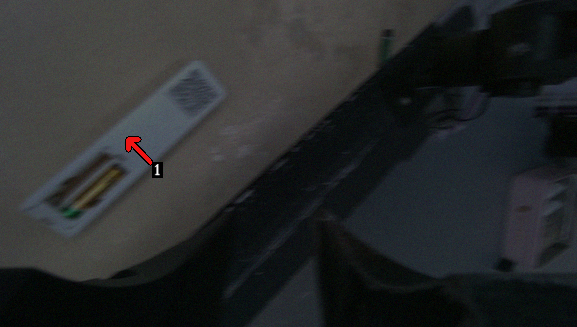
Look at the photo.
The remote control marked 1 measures 3.5cm across.
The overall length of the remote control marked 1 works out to 14.8cm.
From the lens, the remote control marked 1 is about 19.9cm away.
